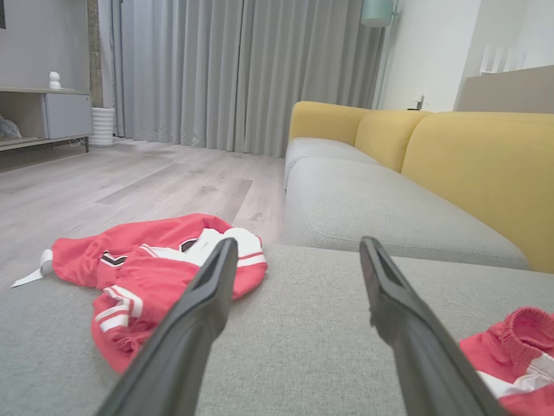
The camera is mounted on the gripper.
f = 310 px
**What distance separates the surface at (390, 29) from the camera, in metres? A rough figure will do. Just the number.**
3.29

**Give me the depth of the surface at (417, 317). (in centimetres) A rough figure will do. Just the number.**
7

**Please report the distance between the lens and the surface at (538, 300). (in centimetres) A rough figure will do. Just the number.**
38

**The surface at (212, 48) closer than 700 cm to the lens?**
yes

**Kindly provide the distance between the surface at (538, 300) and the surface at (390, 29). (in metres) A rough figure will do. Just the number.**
3.67

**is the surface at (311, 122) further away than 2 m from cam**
yes

